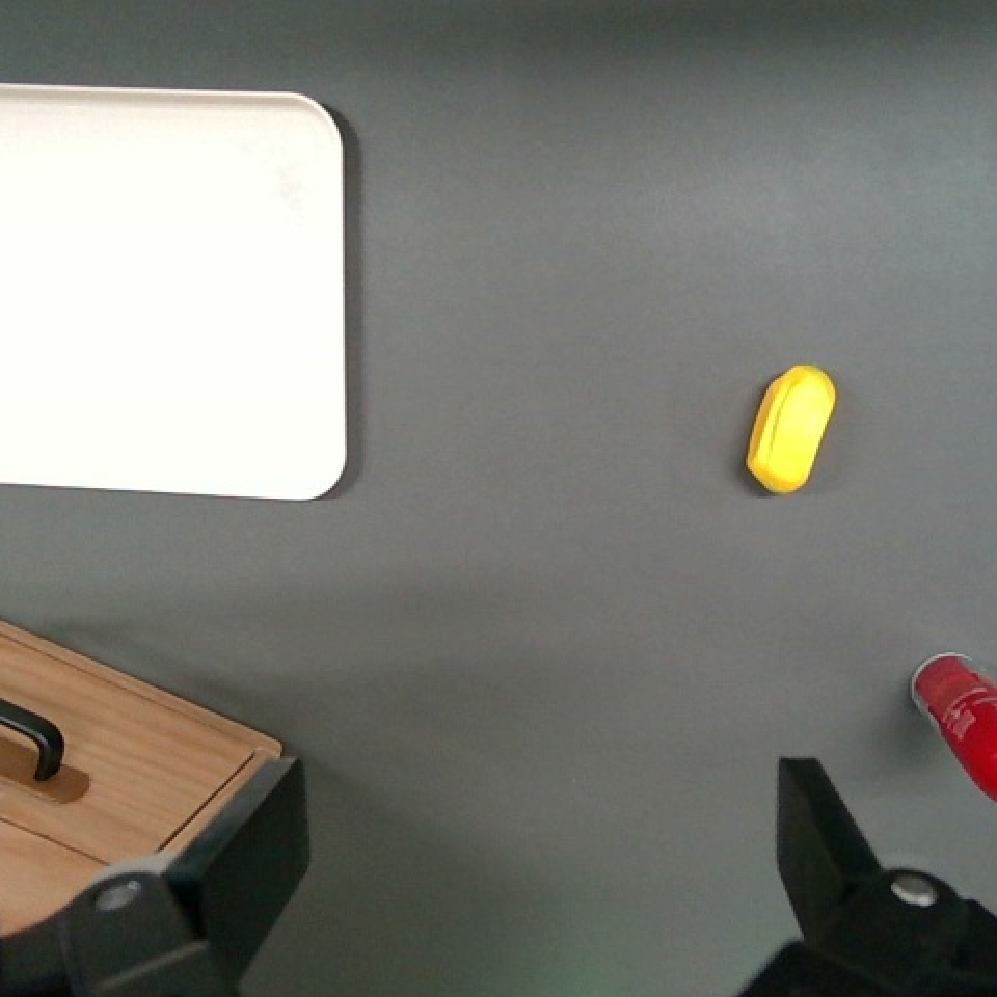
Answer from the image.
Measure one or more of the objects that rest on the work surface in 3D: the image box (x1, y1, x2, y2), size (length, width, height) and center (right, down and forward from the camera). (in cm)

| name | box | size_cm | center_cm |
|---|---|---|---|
| yellow block | [746, 366, 835, 492] | [7.9, 4.0, 4.7] | [18.5, -4.6, 50.2] |

